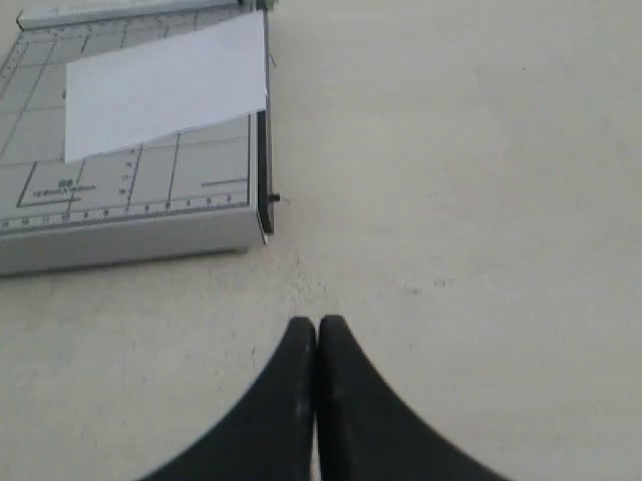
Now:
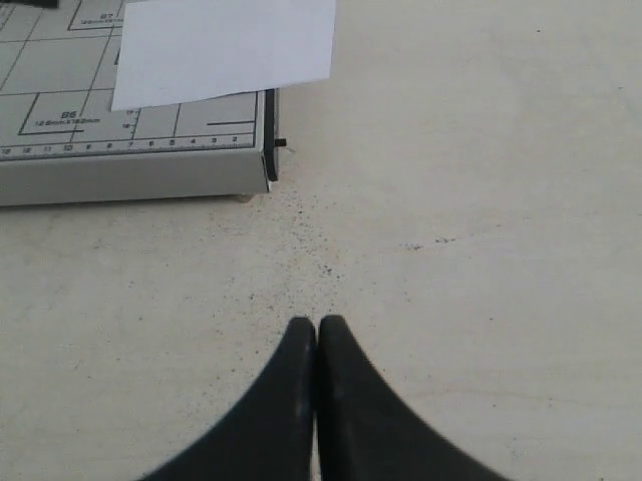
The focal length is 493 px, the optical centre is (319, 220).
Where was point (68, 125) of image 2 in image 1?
[65, 194]
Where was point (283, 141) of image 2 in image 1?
[276, 197]
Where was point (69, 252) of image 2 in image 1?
[71, 316]
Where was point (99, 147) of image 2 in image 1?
[96, 215]
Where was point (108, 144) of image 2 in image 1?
[105, 212]
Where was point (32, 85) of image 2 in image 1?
[28, 155]
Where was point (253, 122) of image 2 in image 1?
[246, 180]
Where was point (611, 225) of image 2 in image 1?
[602, 258]
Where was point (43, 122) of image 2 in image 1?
[41, 192]
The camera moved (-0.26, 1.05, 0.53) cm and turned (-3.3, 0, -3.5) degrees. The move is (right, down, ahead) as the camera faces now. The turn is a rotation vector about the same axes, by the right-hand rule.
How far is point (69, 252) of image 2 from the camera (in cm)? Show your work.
Same point in image 1: (71, 316)
Lens distortion: small
With the camera's turn undone = (71, 316) rotated by (3.3, 0, 3.5) degrees = (69, 272)
Parallax in y = 272 - 252 = 20 px
Pixels from centre = 272 - 220 = 52 px
Depth = (focal length × move down - pixels from centre × move ahead) / parallax = (493 × 1.05 - 52 × 0.53) / 20 = (517.65 - 27.56) / 20 = 490.09 / 20 = 24.5 cm
